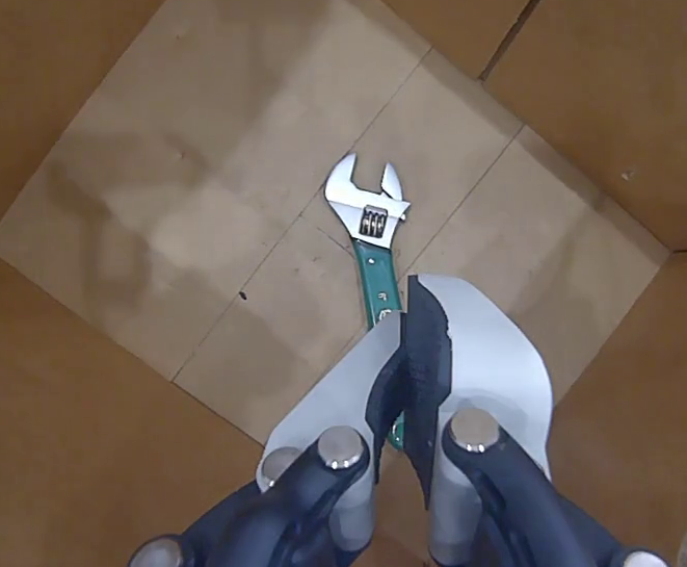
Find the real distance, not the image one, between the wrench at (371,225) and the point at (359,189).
Around 0.019 m

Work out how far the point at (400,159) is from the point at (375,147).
Around 0.014 m

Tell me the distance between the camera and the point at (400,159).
Around 0.261 m

